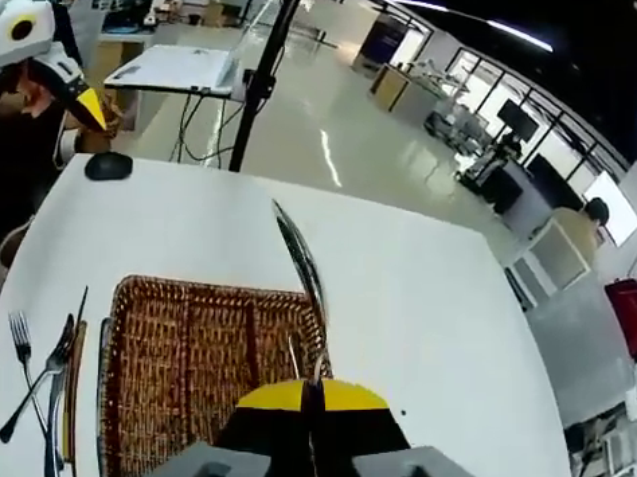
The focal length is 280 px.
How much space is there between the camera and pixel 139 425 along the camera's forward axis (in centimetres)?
20.8

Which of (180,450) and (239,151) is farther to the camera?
(239,151)

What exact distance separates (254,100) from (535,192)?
4.248m

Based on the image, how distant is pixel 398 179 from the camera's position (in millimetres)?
2952

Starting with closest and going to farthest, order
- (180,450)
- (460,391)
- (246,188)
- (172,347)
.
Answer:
(180,450)
(172,347)
(460,391)
(246,188)

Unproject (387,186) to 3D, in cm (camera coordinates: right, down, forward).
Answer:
(68.9, -52.6, 273.8)

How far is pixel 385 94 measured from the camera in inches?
181.19

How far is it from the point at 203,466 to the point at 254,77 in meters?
0.724

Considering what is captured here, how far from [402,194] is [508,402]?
8.208 ft

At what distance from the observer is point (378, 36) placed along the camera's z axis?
523.7cm

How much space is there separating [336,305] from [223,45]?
4983 mm

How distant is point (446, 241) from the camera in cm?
73.3

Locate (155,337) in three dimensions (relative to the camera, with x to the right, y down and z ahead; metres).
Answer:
(-0.196, 0.118, 0.285)

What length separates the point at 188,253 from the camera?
0.391 m

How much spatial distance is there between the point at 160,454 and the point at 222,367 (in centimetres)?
13.4

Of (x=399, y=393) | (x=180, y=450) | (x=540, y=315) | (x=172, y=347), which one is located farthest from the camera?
(x=540, y=315)

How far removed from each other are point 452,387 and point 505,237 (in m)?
3.845

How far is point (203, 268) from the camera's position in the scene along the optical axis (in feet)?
1.266

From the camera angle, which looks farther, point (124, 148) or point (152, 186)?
point (124, 148)

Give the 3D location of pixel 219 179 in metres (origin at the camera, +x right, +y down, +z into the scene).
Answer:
(-0.192, -0.118, 0.524)

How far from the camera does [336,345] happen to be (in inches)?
15.36

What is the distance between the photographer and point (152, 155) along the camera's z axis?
1.662 m

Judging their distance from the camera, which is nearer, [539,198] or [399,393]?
[399,393]
